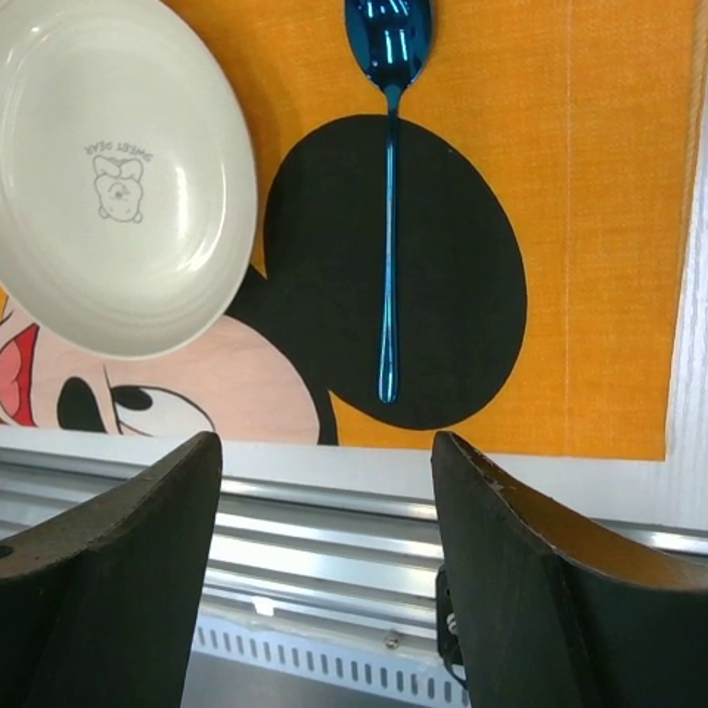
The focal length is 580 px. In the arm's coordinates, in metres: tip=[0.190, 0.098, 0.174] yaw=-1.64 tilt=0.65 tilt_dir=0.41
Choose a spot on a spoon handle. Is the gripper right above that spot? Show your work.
Spoon handle: at (390, 309)
Spot straight below the gripper: (434, 310)
Offset right in the image ≈ -0.023 m
Offset up in the image ≈ -0.001 m
Image right, in the arm's axes = (cos(yaw), sin(yaw)) = (cos(-1.64), sin(-1.64)) = (-0.069, -0.998)
Image up, in the arm's axes = (-sin(yaw), cos(yaw)) = (0.998, -0.069)
Move = offset right × image right + offset up × image up = -0.023 × (-0.069, -0.998) + (-0.001) × (0.998, -0.069) = (0.001, 0.023) m
Target = tip + move = (0.190, 0.098) + (0.001, 0.023) = (0.191, 0.121) m
Distance to move = √(0.001² + 0.023²) = 0.023 m
Lined up (within 0.02 m)? 0.023 ≥ 0.02, so no
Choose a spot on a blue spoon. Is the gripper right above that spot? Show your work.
Blue spoon: at (390, 30)
Spot straight below the gripper: (434, 310)
Offset right in the image ≈ -0.021 m
Offset up in the image ≈ 0.124 m
Image right, in the arm's axes = (cos(yaw), sin(yaw)) = (cos(-1.64), sin(-1.64)) = (-0.069, -0.998)
Image up, in the arm's axes = (-sin(yaw), cos(yaw)) = (0.998, -0.069)
Move = offset right × image right + offset up × image up = -0.021 × (-0.069, -0.998) + 0.124 × (0.998, -0.069) = (0.125, 0.012) m
Target = tip + move = (0.190, 0.098) + (0.125, 0.012) = (0.315, 0.110) m
Distance to move = √(0.125² + 0.012²) = 0.126 m
Lined up (within 0.02 m)? 0.126 ≥ 0.02, so no
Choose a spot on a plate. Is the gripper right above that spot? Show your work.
Plate: at (101, 155)
Spot straight below the gripper: (434, 310)
Offset right in the image ≈ -0.193 m
Offset up in the image ≈ 0.076 m
Image right, in the arm's axes = (cos(yaw), sin(yaw)) = (cos(-1.64), sin(-1.64)) = (-0.069, -0.998)
Image up, in the arm's axes = (-sin(yaw), cos(yaw)) = (0.998, -0.069)
Move = offset right × image right + offset up × image up = -0.193 × (-0.069, -0.998) + 0.076 × (0.998, -0.069) = (0.089, 0.187) m
Target = tip + move = (0.190, 0.098) + (0.089, 0.187) = (0.279, 0.285) m
Distance to move = √(0.089² + 0.187²) = 0.207 m
Lined up (within 0.02 m)? 0.207 ≥ 0.02, so no
